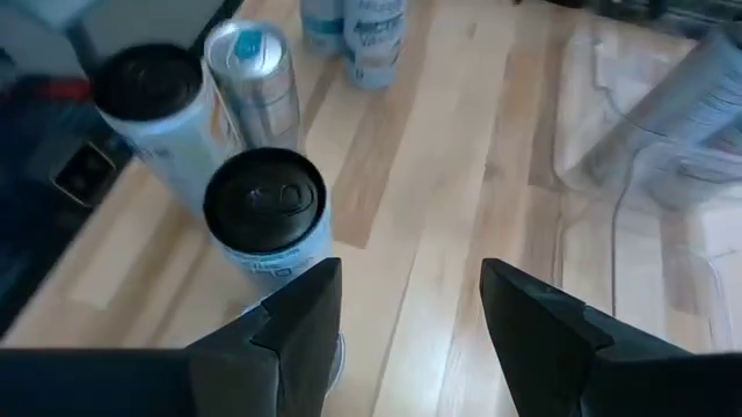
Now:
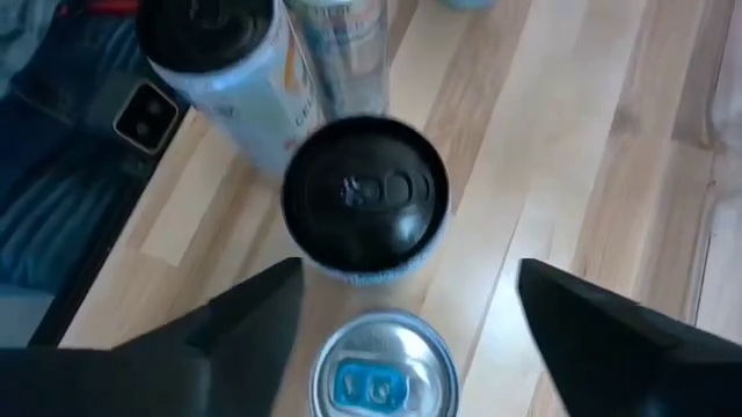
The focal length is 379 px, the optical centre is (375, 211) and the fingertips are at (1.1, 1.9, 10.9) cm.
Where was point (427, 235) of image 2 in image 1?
[310, 227]
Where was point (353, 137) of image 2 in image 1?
[259, 164]
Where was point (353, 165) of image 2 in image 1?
[258, 181]
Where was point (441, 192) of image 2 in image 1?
[320, 199]
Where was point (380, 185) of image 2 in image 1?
[277, 193]
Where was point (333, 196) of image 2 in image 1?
[243, 201]
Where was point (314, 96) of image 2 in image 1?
[238, 148]
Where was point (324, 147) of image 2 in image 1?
[237, 171]
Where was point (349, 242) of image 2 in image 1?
[254, 234]
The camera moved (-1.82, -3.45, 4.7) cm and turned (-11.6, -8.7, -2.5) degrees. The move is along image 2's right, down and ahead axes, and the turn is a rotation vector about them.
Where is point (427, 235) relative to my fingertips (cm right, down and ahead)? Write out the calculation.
Same point in image 1: (310, 227)
Lens distortion: small
With the camera's turn undone = (310, 227) rotated by (11.6, 8.7, 2.5) degrees = (369, 148)
Shift in y = 148 − 235 = -87 px
Pixels from centre = 148 − 211 = -63 px
Depth = (focal length × move down − pixels from centre × move ahead) / shift = (379 × (-3.45) − (-63) × 4.7) / (-87) = (-1307.55 − (-296.1)) / (-87) = -1011.45 / (-87) = 11.6 cm
Right of the camera = (x − centre x) × depth / focal length = (427 − 375) × 11.6 / 379 = 1.6 cm
Down from the camera = (y − centre y) × depth / focal length = (235 − 211) × 11.6 / 379 = 0.7 cm
Offset = (right, down, depth) − fingertips = (1.6, 0.7, 11.6) − (1.1, 1.9, 10.9) = (0.5, -1.2, 0.7) cm
Would closing now pinch that exact spot? maybe
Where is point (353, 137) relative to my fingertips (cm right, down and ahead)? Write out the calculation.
Same point in image 1: (259, 164)
Lens distortion: small
With the camera's turn undone = (259, 164) rotated by (11.6, 8.7, 2.5) degrees = (320, 82)
Shift in y = 82 − 137 = -55 px
Pixels from centre = 82 − 211 = -129 px
Depth = (focal length × move down − pixels from centre × move ahead) / shift = (379 × (-3.45) − (-129) × 4.7) / (-55) = (-1307.55 − (-606.3)) / (-55) = -701.25 / (-55) = 12.8 cm
Right of the camera = (x − centre x) × depth / focal length = (353 − 375) × 12.8 / 379 = -0.7 cm
Down from the camera = (y − centre y) × depth / focal length = (137 − 211) × 12.8 / 379 = -2.5 cm
Offset = (right, down, depth) − fingertips = (-0.7, -2.5, 12.8) − (1.1, 1.9, 10.9) = (-1.8, -4.4, 1.9) cm
Would closing now pinch that exact spot? no
